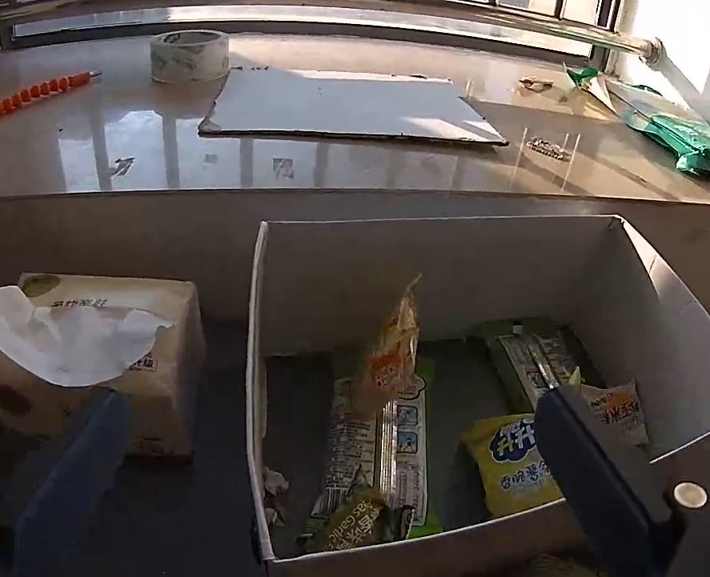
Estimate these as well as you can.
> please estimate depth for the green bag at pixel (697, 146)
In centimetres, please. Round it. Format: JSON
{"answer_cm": 48}
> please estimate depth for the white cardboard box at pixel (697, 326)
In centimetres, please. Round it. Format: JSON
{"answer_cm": 27}
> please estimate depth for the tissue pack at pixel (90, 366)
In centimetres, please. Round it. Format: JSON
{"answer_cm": 23}
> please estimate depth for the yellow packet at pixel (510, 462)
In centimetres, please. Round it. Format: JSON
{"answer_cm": 27}
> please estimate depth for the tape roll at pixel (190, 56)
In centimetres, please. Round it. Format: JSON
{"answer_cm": 49}
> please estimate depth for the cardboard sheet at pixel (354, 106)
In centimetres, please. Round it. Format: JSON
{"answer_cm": 47}
